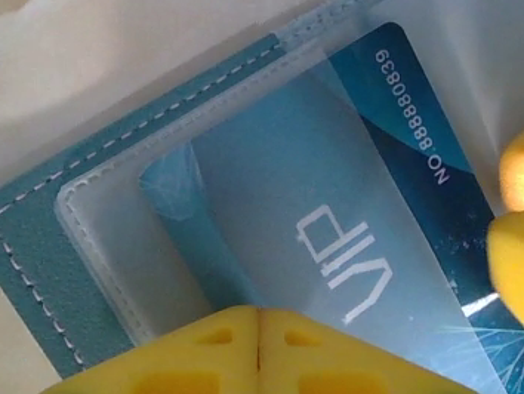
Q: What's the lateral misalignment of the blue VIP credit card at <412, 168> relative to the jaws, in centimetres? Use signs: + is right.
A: 2.8
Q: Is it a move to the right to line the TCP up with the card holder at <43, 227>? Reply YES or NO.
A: NO.
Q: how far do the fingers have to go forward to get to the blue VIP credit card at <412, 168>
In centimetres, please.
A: 2.3
